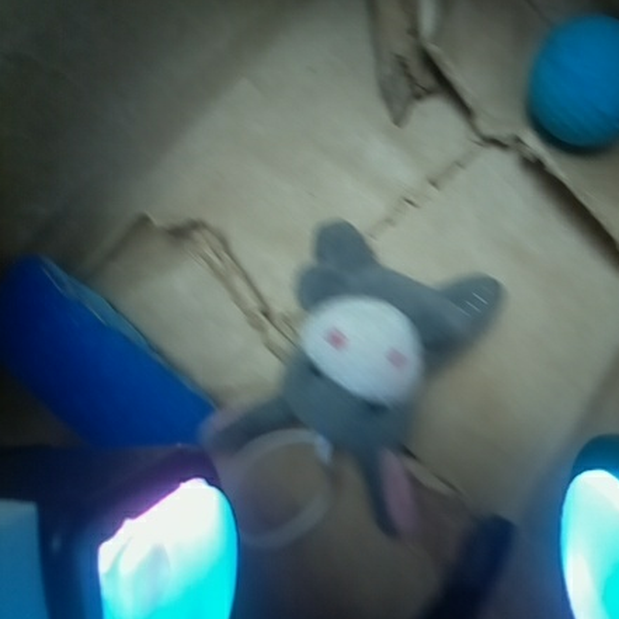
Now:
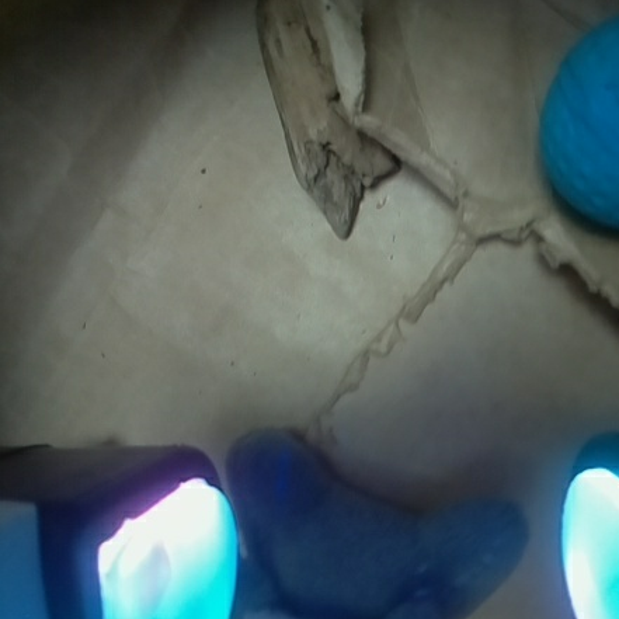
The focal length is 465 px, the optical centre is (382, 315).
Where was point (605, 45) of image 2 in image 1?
[572, 28]
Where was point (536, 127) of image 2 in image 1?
[526, 82]
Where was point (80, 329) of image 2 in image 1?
[206, 153]
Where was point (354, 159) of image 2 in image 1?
[417, 74]
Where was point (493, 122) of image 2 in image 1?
[500, 74]
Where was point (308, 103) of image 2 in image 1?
[396, 34]
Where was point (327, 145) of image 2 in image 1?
[403, 59]
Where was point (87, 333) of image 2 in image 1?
[210, 157]
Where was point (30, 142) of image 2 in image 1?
[206, 18]
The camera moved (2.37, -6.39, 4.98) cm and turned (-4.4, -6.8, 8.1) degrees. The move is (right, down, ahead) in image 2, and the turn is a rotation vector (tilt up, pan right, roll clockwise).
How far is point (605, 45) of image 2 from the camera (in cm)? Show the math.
In image 1: (572, 28)
Lens distortion: too large to triangulate
Depth ≈ 7.6 cm
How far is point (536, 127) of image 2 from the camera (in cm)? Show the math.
In image 1: (526, 82)
Lens distortion: too large to triangulate
Depth ≈ 10.4 cm
